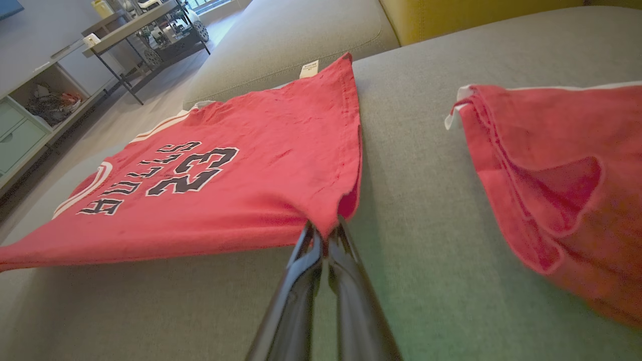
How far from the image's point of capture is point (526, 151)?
116mm

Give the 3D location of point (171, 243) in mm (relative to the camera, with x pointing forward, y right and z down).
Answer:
(177, -108, 31)

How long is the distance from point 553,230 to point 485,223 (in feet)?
0.212

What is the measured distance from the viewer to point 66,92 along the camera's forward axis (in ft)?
6.476

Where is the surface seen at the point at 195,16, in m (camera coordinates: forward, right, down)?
(2.567, -1.340, -1.968)

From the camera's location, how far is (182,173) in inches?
10.32

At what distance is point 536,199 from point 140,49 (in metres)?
3.336

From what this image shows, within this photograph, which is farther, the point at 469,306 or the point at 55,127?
the point at 55,127

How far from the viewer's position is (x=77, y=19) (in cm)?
225.2

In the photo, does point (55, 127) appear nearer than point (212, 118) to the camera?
No

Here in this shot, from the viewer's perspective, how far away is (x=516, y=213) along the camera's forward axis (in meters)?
0.113

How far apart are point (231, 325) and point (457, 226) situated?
0.170 m

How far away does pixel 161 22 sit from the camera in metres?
2.383

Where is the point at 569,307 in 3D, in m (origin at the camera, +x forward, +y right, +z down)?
(0.123, 0.129, 0.055)

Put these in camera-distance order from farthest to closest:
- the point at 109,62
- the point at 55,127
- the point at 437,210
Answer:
1. the point at 109,62
2. the point at 55,127
3. the point at 437,210

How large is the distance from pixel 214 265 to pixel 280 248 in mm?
60

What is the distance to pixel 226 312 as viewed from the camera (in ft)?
0.594

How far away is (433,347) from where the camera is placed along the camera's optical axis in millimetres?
134

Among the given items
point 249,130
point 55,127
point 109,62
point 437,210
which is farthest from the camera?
point 109,62

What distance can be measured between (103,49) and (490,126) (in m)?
2.388

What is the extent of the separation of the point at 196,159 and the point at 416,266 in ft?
0.817

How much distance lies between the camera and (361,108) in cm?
26.6

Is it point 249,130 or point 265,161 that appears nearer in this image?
point 265,161
